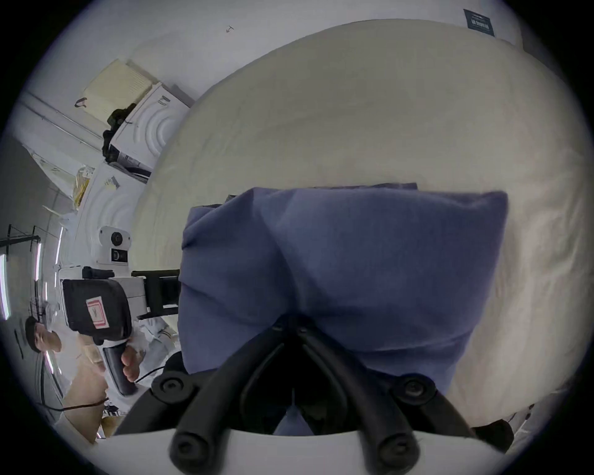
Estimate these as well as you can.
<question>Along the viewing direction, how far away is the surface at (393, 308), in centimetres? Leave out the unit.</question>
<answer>8</answer>
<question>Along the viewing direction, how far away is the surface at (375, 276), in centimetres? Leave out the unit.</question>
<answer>9</answer>
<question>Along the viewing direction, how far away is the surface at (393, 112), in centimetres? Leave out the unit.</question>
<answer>12</answer>
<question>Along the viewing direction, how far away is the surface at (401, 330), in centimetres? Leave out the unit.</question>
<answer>8</answer>
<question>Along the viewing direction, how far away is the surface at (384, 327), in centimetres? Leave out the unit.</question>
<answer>9</answer>
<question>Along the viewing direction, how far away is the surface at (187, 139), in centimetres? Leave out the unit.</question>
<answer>42</answer>
